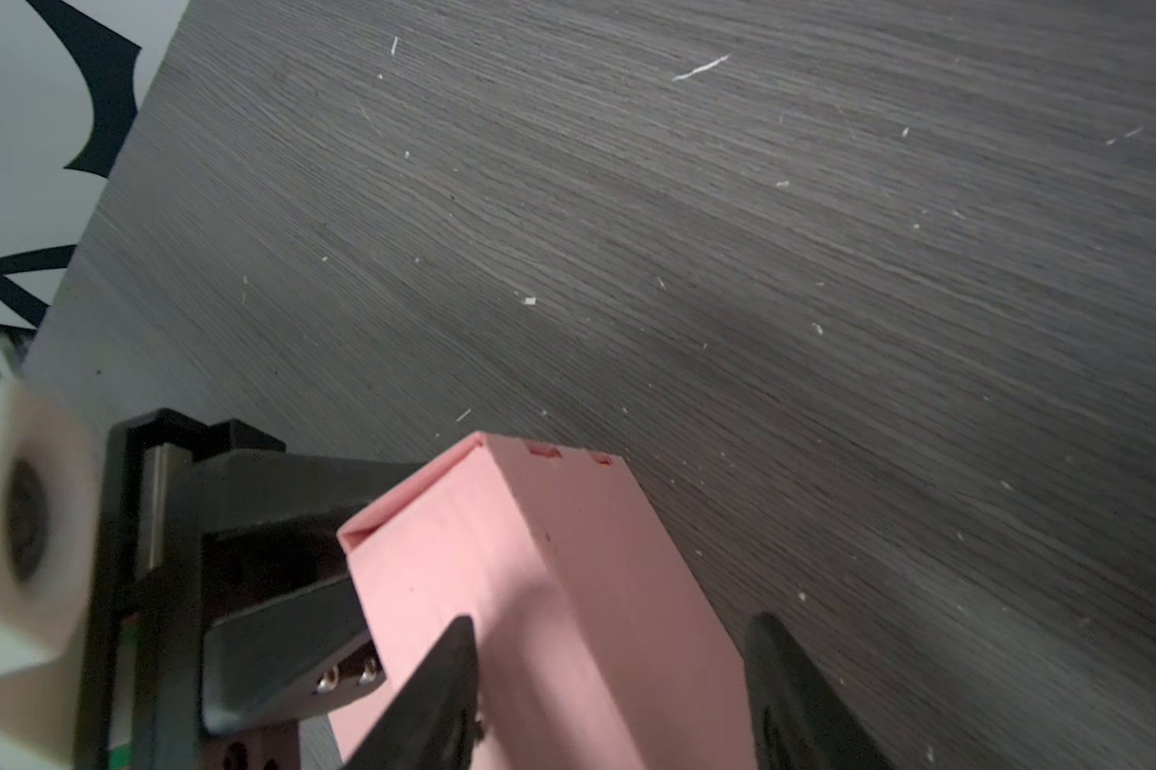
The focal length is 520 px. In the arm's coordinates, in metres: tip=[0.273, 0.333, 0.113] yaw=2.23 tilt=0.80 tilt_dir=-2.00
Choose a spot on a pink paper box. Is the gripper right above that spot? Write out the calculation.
Pink paper box: pixel (523, 537)
Going straight down, the gripper lands at: (731, 559)
Offset right in the image ≈ -0.018 m
Offset up in the image ≈ 0.016 m
Image right, in the arm's axes = (cos(yaw), sin(yaw)) = (cos(2.23), sin(2.23)) = (-0.612, 0.790)
Image up, in the arm's axes = (-sin(yaw), cos(yaw)) = (-0.790, -0.612)
Move = offset right * image right + offset up * image up = -0.018 * (-0.612, 0.790) + 0.016 * (-0.790, -0.612) = (-0.002, -0.024) m
Goal = tip + move = (0.273, 0.333) + (-0.002, -0.024) = (0.271, 0.309) m
Distance to move = sqrt((-0.002)^2 + (-0.024)^2) = 0.024 m
Lined up (within 0.02 m)? 0.024 >= 0.02, so no
